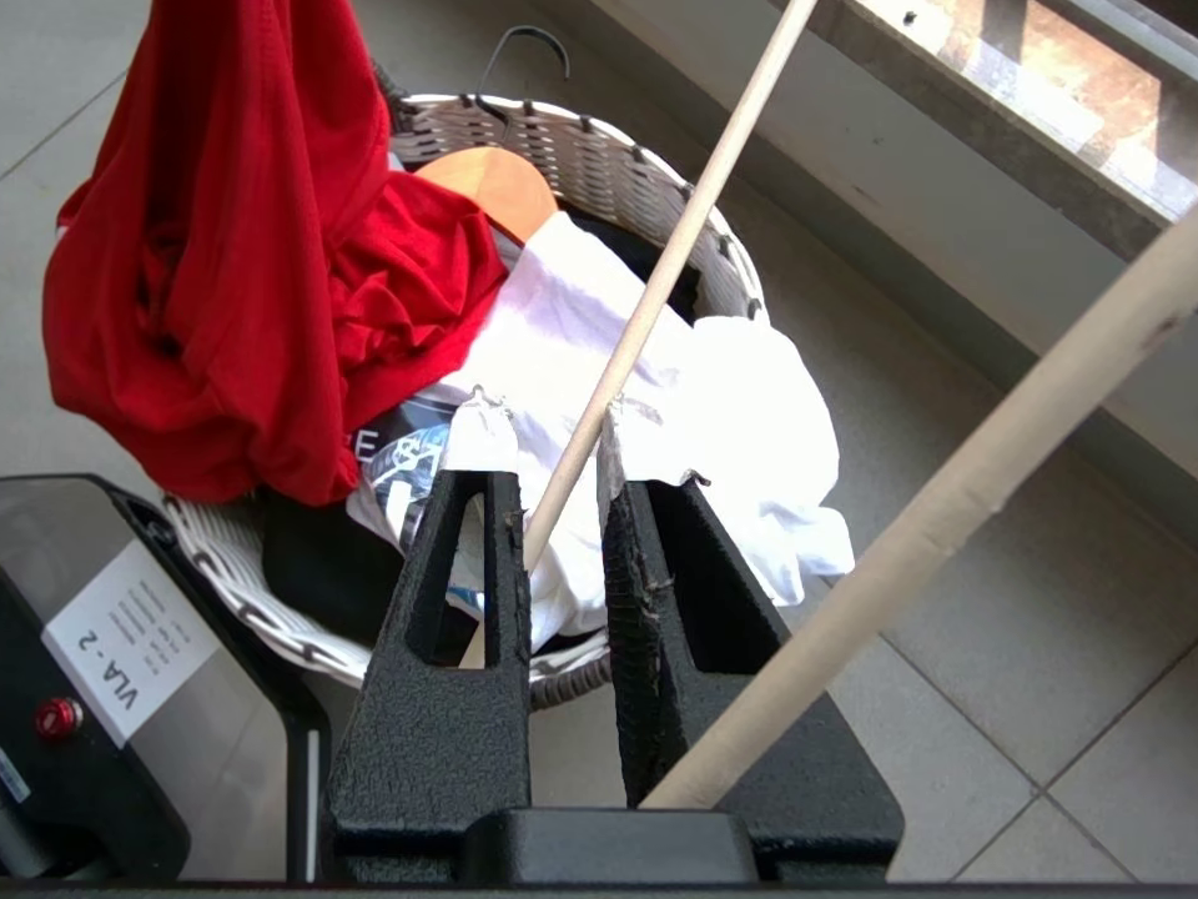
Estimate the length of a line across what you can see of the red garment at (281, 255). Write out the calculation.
Actual size: about 19.7 cm
Endpoints: (94, 173), (472, 340)
Size in the image = sqrt((472 - 94)^2 + (340 - 173)^2) = 413 px
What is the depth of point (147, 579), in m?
0.544
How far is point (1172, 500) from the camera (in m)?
0.649
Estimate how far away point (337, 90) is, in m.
0.279
